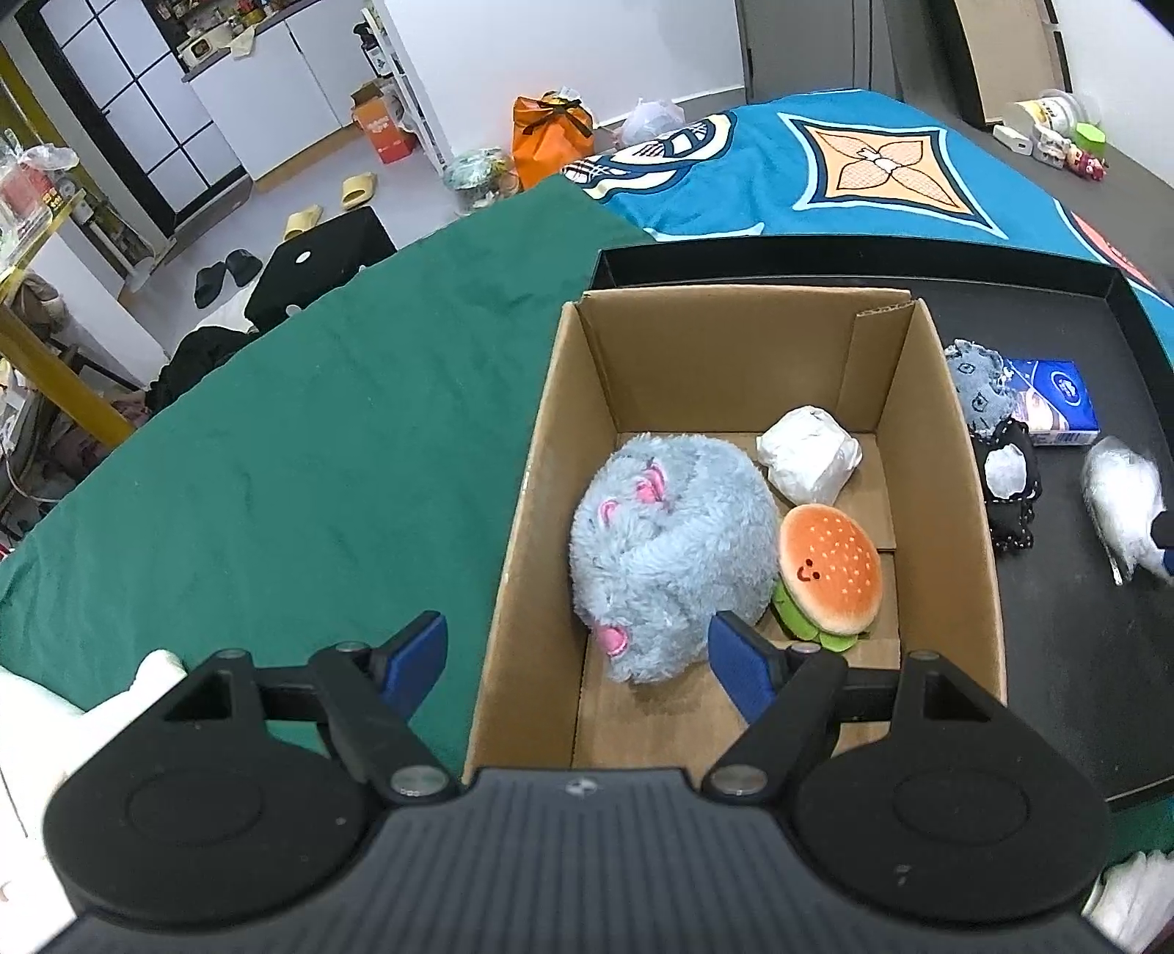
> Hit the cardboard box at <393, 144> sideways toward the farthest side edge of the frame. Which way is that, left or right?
Right.
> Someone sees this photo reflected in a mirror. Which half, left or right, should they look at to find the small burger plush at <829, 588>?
Left.
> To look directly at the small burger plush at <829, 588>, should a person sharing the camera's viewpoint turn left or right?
Right.
